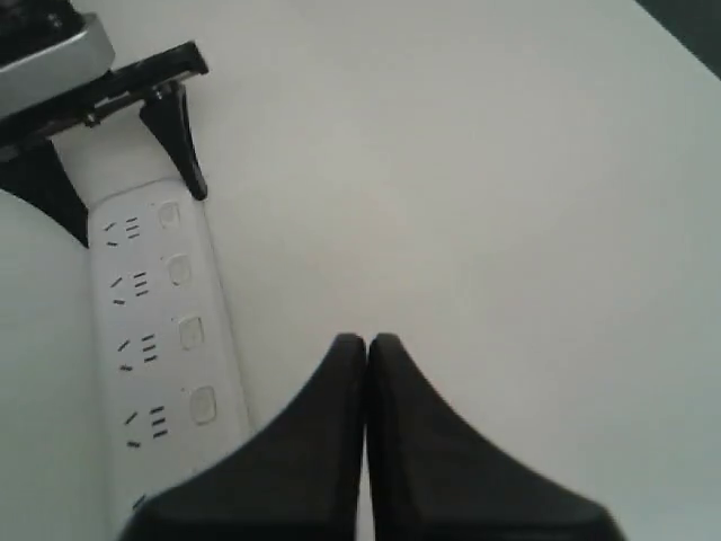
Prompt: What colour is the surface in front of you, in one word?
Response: White

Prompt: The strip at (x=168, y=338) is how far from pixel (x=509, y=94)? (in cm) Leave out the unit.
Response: 28.5

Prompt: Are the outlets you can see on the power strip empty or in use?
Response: The outlets in view are empty.

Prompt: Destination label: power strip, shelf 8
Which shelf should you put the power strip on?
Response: Shelf 8

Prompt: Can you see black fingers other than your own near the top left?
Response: Yes, at the strip's end.

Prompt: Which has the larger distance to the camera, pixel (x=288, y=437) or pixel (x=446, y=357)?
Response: pixel (x=446, y=357)

